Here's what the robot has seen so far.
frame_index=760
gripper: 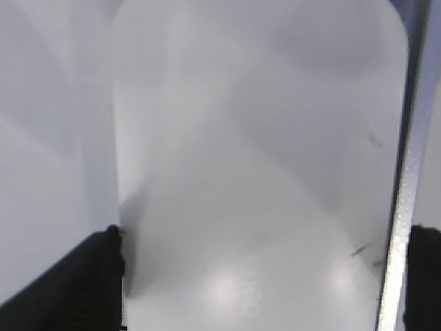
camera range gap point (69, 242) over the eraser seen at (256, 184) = 1.9 inches
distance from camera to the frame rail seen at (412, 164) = 5.6 inches
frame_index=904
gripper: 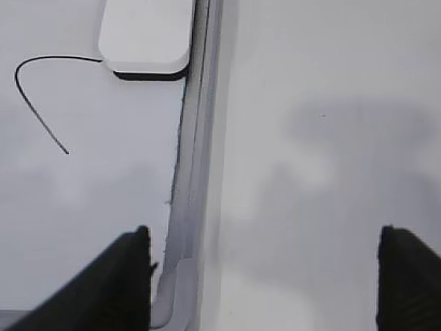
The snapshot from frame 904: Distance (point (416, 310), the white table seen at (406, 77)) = 12.9 inches
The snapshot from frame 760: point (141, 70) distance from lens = 4.0 inches
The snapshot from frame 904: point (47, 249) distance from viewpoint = 12.5 inches
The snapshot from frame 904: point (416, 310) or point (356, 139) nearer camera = point (416, 310)
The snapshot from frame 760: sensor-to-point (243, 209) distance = 4.4 inches
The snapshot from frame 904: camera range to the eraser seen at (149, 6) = 15.0 inches
